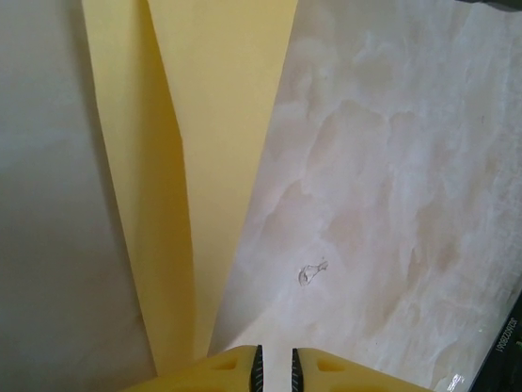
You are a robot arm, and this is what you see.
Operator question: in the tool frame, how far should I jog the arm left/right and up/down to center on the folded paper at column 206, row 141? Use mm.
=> left: 16 mm / up: 54 mm
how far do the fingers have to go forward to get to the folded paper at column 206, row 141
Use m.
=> 0.011 m
